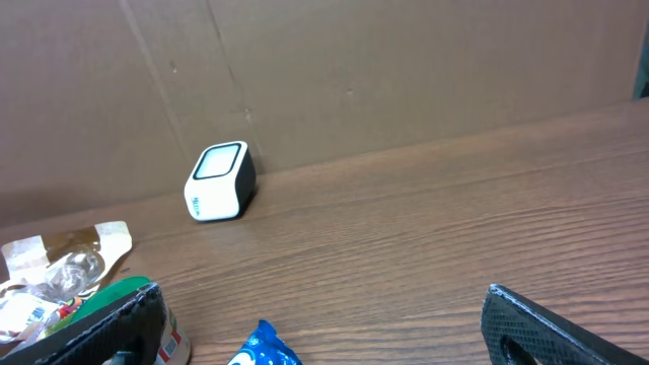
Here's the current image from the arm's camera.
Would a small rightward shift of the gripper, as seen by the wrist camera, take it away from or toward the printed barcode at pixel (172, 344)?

away from

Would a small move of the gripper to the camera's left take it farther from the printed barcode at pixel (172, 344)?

no

